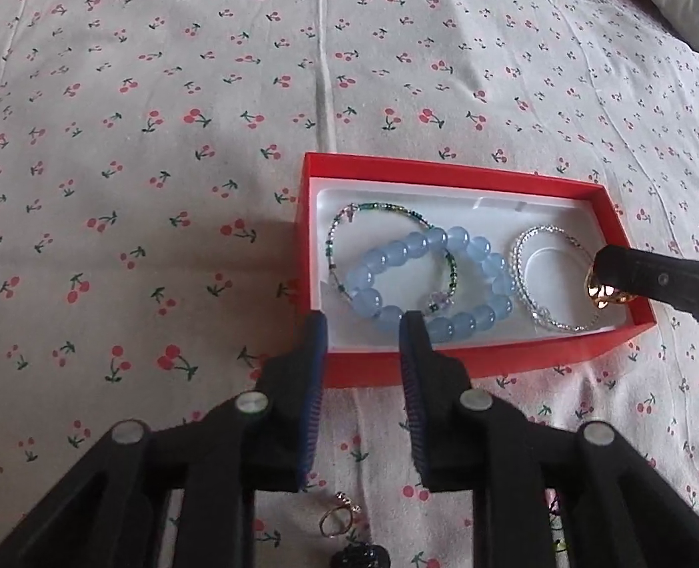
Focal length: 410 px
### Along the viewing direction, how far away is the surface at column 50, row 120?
208 mm

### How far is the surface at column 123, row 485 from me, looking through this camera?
56 mm

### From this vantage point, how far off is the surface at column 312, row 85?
256 mm

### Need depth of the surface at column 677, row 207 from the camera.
287 mm

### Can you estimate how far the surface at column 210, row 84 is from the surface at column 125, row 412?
208 mm

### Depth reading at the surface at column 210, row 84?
239 mm

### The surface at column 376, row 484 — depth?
171 mm

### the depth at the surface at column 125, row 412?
157 mm

